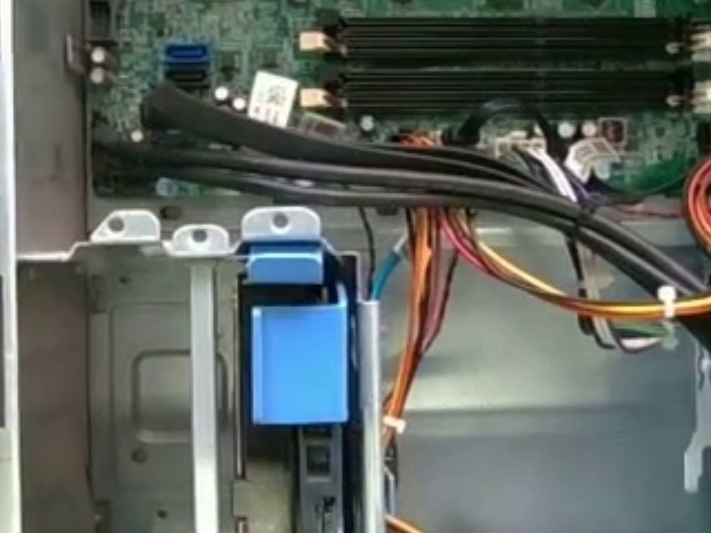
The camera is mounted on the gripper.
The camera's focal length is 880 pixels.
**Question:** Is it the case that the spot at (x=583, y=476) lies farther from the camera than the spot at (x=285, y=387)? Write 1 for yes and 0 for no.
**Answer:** 1

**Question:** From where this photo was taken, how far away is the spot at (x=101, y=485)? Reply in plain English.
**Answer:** The depth is 34.5 centimetres.

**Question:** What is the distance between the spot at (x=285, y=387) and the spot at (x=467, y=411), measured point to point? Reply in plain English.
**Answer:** I'd say 17.6 centimetres.

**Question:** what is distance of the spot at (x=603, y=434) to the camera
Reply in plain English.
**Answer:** Its depth is about 36.1 centimetres.

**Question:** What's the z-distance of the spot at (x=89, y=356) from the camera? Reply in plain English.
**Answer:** Roughly 34.5 centimetres.

